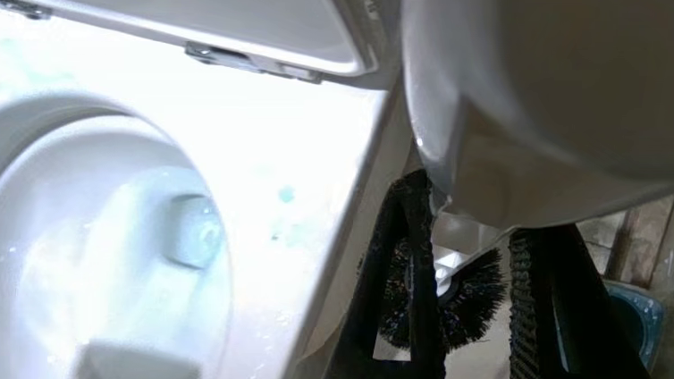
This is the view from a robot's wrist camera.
> does point column 1, row 97 exceed 350 millimeters in distance from the camera
Yes or no?
Yes
> Compute the depth of point column 306, row 290 in camera coordinates. In millimetres, please.
399 millimeters
> Checking: how far is point column 352, row 70 from my camera right now? In millimetres, please.
352 millimeters
> Depth check: is point column 134, row 217 in front of point column 312, row 204 from the camera's point of view? Yes or no?
No
> What's the z-distance of point column 273, row 234 from the camera? In millimetres, please.
407 millimeters
